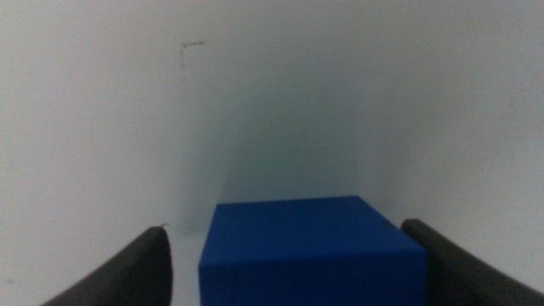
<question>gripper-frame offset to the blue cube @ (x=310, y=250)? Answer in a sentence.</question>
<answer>You'd move 0.2 inches right, 0.5 inches up and 0.6 inches back.</answer>
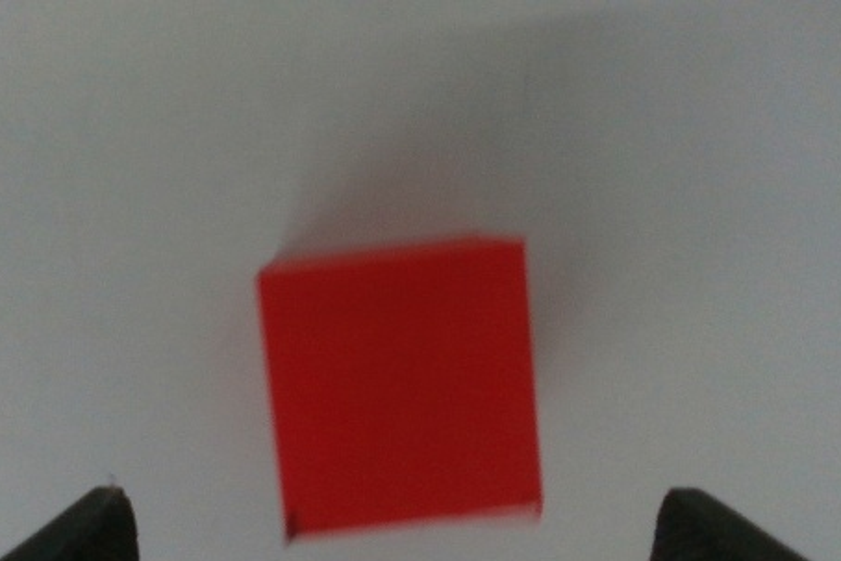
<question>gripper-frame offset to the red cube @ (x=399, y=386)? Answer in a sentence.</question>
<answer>You'd move 0.1 inches right, 0.3 inches up and 1.7 inches forward.</answer>
